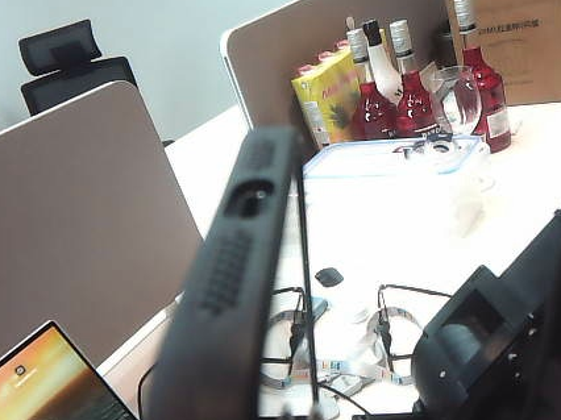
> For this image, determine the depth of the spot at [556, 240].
0.226 m.
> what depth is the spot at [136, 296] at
0.865 m.
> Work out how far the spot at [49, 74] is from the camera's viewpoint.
2.561 m.
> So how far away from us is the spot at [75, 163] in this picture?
0.790 m.
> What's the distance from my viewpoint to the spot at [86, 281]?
0.803 m.
